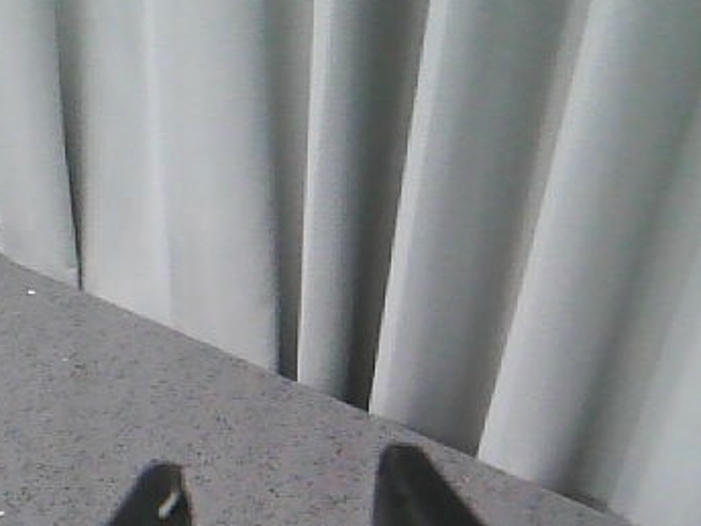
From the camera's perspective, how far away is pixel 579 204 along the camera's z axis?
1.944 feet

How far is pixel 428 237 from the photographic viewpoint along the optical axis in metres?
0.66

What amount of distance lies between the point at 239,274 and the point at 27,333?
17.7 centimetres

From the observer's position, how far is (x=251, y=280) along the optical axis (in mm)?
736

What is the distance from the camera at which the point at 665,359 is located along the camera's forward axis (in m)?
0.64

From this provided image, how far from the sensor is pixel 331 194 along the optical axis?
676 mm

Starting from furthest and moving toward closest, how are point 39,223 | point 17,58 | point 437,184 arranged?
point 39,223 → point 17,58 → point 437,184

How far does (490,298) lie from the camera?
685 mm

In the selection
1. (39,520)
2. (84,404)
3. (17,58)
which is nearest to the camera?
(39,520)

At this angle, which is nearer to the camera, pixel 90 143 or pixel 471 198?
pixel 471 198

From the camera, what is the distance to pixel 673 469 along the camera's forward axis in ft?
2.09

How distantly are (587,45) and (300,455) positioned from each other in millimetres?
316

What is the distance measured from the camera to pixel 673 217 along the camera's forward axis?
60.4cm

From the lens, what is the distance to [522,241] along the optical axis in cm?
64.9

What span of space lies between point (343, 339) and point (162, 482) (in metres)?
0.62

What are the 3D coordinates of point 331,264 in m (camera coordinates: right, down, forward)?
(-0.014, 0.001, 0.703)

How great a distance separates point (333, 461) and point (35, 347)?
0.25 meters

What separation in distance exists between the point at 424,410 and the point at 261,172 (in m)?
0.21

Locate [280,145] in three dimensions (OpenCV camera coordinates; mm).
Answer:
(-50, -83, 707)

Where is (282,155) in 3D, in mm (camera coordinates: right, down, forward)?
(-49, -76, 711)

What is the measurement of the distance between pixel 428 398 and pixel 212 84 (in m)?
0.27

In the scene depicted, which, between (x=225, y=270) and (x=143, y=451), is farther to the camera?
(x=225, y=270)

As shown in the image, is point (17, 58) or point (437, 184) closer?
point (437, 184)
